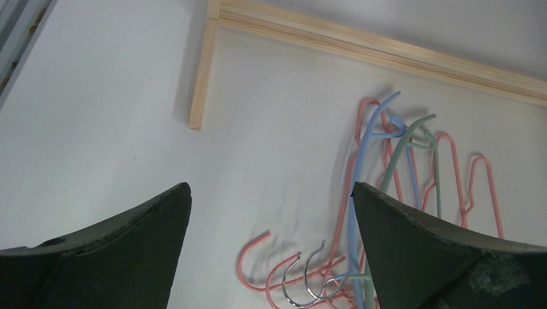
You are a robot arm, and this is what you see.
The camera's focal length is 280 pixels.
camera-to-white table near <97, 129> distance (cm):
28.7
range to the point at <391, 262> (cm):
10.1
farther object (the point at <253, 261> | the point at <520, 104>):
point at <520, 104>
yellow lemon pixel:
not in this picture
